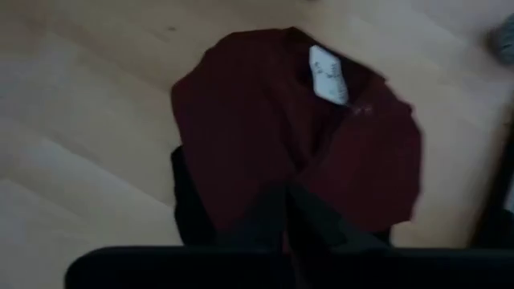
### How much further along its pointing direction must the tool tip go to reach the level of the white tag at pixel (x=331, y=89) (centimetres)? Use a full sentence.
Along the gripper's pointing direction, the white tag at pixel (x=331, y=89) lies ahead of the fingertips by 12.8 centimetres.

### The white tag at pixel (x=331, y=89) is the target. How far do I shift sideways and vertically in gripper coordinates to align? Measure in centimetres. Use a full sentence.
To line the gripper up with the white tag at pixel (x=331, y=89) in its own frame, it should move 5.0 centimetres to the right and 2.3 centimetres up.

